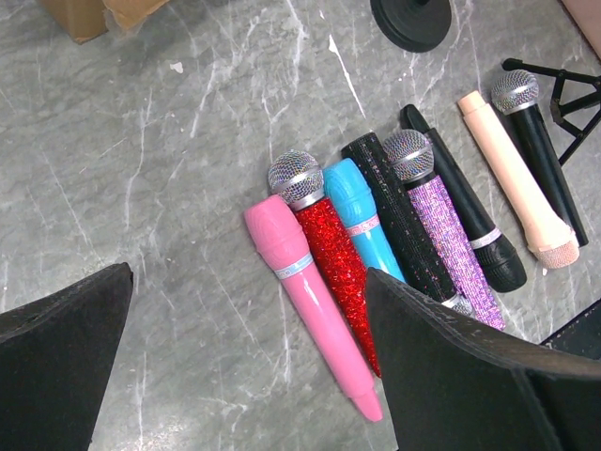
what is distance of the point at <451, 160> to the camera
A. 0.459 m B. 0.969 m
A
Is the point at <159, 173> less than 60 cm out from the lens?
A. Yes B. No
A
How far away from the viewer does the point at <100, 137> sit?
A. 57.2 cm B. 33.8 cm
B
